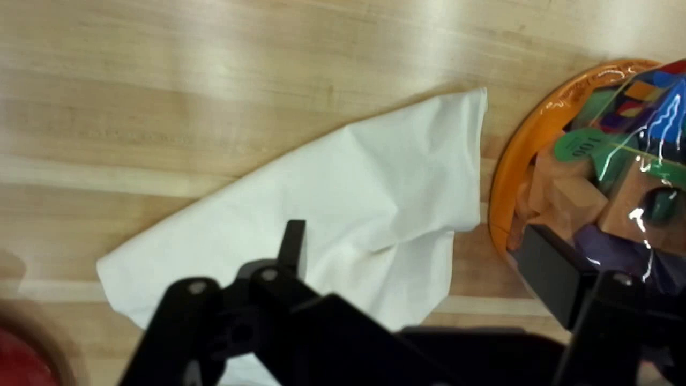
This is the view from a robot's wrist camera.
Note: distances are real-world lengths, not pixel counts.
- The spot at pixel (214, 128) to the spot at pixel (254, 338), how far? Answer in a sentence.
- The spot at pixel (214, 128) and the spot at pixel (254, 338) are 296 mm apart.
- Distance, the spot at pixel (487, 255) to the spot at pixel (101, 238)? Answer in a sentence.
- The 3D distance between the spot at pixel (487, 255) and the spot at pixel (101, 238) comes to 435 mm.
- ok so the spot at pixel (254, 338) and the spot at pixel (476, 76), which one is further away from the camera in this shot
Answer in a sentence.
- Depth comparison of the spot at pixel (254, 338) and the spot at pixel (476, 76): the farther is the spot at pixel (476, 76).
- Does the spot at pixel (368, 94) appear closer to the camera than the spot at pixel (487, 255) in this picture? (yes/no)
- Yes.
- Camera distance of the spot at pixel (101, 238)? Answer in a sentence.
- Along the camera's viewing axis, the spot at pixel (101, 238) is 392 mm out.
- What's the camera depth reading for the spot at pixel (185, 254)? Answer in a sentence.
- The camera is separated from the spot at pixel (185, 254) by 384 mm.
